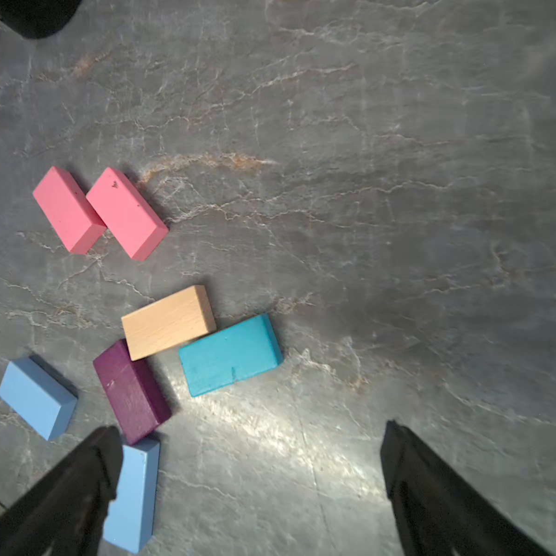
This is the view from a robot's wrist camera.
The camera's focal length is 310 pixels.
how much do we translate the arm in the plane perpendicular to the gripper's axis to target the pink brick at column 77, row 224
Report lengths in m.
Left 0.125 m, up 0.015 m.

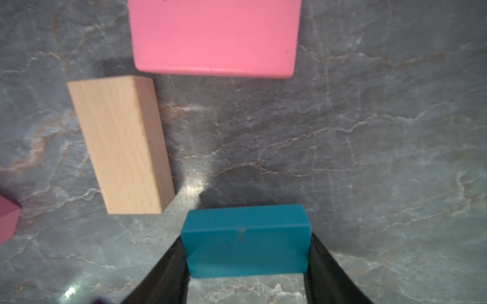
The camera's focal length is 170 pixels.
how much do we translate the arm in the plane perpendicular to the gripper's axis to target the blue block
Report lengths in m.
Left 0.000 m, up 0.016 m.

